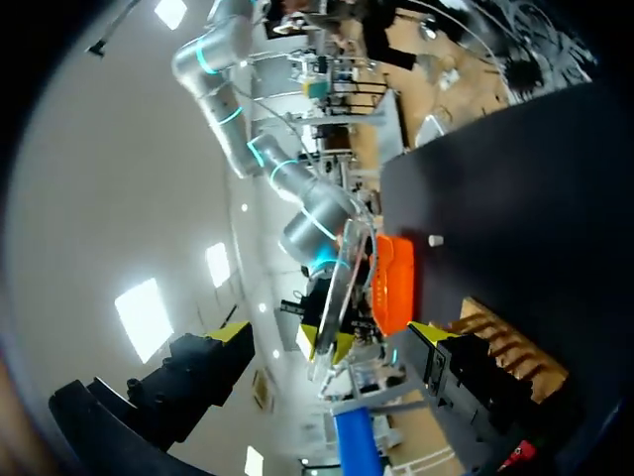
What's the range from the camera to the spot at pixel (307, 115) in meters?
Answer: 4.18 metres
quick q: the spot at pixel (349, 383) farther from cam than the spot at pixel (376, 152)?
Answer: yes
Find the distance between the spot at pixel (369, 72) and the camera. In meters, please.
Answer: 2.38 metres
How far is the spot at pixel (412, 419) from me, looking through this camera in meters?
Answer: 2.15 metres
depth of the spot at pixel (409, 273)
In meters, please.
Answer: 0.54 metres
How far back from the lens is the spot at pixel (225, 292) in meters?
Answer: 3.17 metres
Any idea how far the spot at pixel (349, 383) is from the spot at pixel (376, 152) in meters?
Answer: 5.29 metres
